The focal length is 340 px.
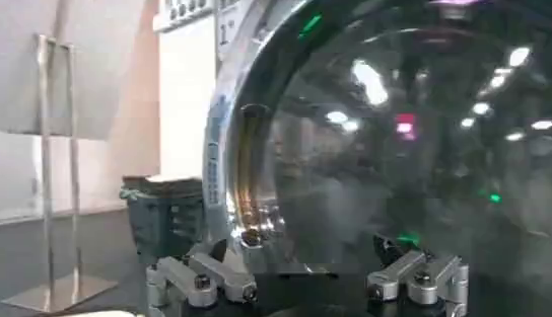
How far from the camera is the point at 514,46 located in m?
0.307

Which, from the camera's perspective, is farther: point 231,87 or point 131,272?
point 131,272

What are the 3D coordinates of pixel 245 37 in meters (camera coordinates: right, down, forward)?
(-0.041, -0.161, 0.454)

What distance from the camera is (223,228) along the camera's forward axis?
1.565 ft

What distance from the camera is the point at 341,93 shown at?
0.434m

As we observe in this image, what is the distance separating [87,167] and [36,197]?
46.5cm

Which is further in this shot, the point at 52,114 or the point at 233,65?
the point at 52,114

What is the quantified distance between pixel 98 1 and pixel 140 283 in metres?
1.170

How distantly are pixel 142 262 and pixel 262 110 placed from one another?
4.834 ft

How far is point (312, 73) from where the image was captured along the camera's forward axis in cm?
44.6

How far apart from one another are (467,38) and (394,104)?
10.0 cm

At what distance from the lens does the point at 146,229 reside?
64.05 inches

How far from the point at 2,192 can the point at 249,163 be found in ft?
10.091

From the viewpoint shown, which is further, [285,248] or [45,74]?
[45,74]

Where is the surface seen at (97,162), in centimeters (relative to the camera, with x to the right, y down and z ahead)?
(-155.6, 3.6, 297.8)

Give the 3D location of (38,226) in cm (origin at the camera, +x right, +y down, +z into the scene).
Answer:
(-181.6, 51.9, 259.3)

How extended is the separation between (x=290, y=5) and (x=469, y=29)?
0.197 metres

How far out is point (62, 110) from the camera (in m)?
1.354

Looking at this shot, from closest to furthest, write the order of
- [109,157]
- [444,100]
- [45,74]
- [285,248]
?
[444,100] → [285,248] → [45,74] → [109,157]

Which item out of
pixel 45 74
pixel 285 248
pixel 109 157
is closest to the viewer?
pixel 285 248

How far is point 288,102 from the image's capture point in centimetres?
47.1

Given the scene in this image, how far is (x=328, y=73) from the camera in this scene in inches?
17.17

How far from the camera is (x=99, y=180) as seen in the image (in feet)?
9.777
